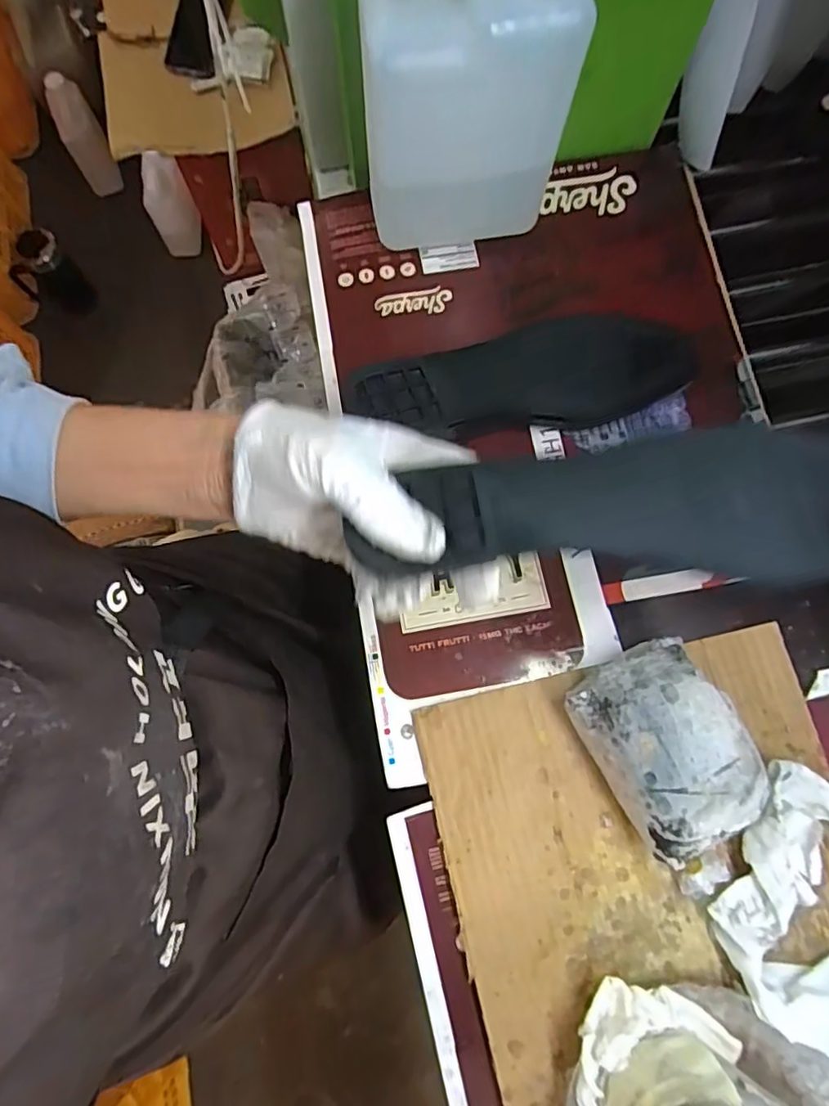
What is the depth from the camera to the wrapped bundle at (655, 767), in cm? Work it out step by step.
Edges: (614, 658), (728, 840)
Physical span parallel to the image plane ≈ 12.9 cm
Span in pixels = √((728 − 614)² + (840 − 658)²) = 215 px
Focal length ≈ 600 px
Depth = focal length × physical span ÷ span in pixels = 600 × 12.9 ÷ 215 = 36.0 cm
